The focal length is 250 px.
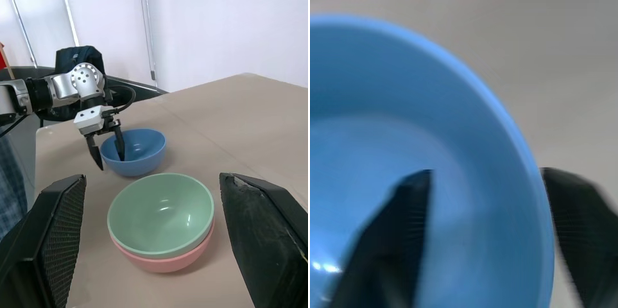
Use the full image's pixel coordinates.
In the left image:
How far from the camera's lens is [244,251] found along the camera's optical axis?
8.2 centimetres

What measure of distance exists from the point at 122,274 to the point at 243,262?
10.41 inches

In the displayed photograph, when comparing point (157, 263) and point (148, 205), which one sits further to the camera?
point (148, 205)

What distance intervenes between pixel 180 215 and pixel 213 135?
0.261 m

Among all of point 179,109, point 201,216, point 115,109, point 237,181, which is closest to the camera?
point 237,181

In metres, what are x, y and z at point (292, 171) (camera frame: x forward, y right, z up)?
(0.448, 0.235, -0.030)

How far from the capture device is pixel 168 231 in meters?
0.353

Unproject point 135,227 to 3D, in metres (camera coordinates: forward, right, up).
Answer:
(0.348, -0.026, -0.102)

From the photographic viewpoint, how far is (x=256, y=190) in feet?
0.256

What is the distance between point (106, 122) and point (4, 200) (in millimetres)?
618

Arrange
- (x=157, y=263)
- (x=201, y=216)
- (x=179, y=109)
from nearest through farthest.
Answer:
(x=157, y=263) < (x=201, y=216) < (x=179, y=109)

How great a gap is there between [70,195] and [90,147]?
15.37 inches

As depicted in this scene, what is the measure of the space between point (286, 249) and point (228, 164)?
432 millimetres

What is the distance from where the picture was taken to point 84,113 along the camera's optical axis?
442 millimetres

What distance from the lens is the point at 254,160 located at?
19.22 inches

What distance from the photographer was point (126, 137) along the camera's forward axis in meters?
0.531

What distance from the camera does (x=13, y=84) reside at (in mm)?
427

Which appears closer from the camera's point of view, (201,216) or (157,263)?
(157,263)

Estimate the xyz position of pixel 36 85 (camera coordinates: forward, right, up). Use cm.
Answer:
(45.4, -22.2, 13.0)

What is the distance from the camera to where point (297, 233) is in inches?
2.51

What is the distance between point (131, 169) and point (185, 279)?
0.673ft

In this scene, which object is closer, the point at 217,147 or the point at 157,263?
the point at 157,263

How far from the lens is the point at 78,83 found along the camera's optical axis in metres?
0.470
